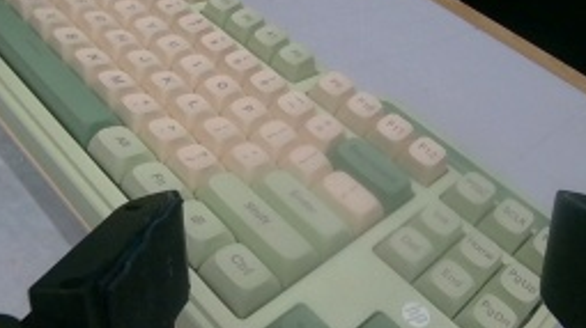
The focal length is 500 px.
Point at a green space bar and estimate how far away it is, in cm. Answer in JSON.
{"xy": [83, 115], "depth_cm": 19.2}
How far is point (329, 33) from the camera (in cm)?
36.7
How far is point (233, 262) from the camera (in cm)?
16.2
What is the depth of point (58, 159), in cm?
18.6
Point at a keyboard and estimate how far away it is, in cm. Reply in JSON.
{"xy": [364, 322], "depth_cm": 16.7}
